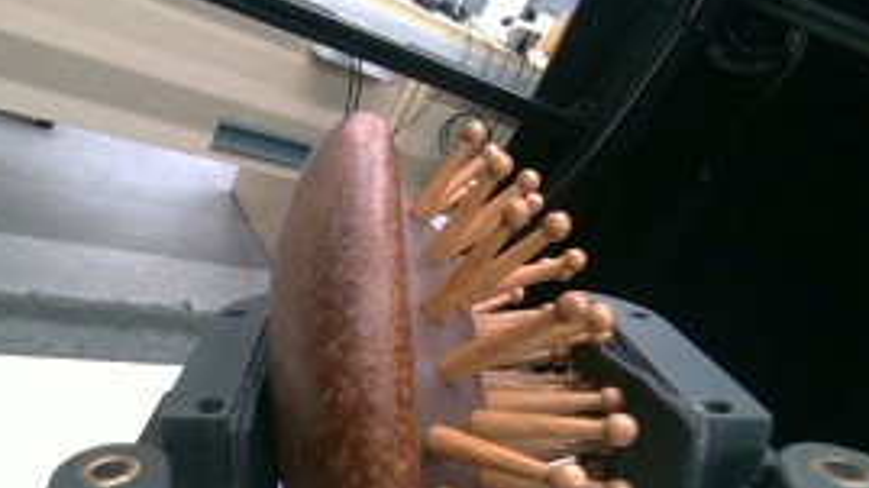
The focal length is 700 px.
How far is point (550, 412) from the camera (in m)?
0.095
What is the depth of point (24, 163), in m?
1.689
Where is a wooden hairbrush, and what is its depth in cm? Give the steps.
Position in the image: (447, 431)
Opposite edges: (276, 405), (621, 405)
Size in the image = 621 - 276 = 345 px
Actual size ~ 4.5 cm
Distance = focal length * actual size / size in the image = 700 * 4.5 / 345 = 9.1 cm
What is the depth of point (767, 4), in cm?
116.0
